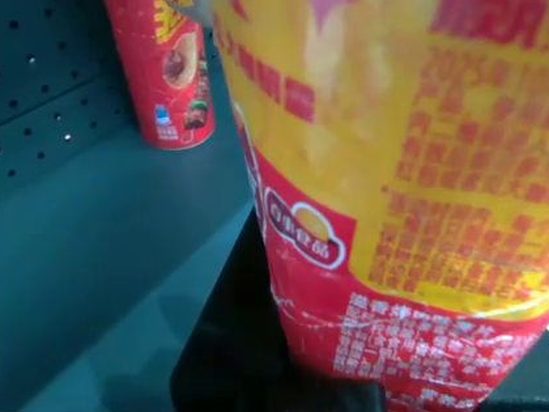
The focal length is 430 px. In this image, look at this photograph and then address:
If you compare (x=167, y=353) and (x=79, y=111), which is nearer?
(x=167, y=353)

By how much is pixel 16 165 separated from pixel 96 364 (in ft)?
0.564

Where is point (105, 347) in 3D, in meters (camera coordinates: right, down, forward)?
(-0.102, 0.086, 0.272)

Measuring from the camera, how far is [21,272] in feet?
0.993

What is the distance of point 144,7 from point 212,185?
0.139 m

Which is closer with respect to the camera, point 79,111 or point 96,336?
point 96,336

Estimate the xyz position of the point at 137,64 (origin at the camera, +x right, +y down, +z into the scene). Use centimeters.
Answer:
(-10.0, -10.5, 32.6)

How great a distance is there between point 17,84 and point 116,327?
0.609ft

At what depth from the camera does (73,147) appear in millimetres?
372

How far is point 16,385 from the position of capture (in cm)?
25.5

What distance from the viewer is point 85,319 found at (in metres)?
0.283

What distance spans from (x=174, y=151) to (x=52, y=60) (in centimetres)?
11.1

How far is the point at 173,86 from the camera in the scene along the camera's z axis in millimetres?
340

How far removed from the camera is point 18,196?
346mm

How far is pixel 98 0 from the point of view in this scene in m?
0.332

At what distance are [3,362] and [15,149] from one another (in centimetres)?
15.6

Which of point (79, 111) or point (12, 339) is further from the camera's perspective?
point (79, 111)

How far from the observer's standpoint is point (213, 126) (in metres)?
0.399

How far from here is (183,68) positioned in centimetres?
33.4

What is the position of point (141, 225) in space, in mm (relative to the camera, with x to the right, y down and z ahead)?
(-98, 15, 332)

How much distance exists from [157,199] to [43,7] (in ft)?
0.501
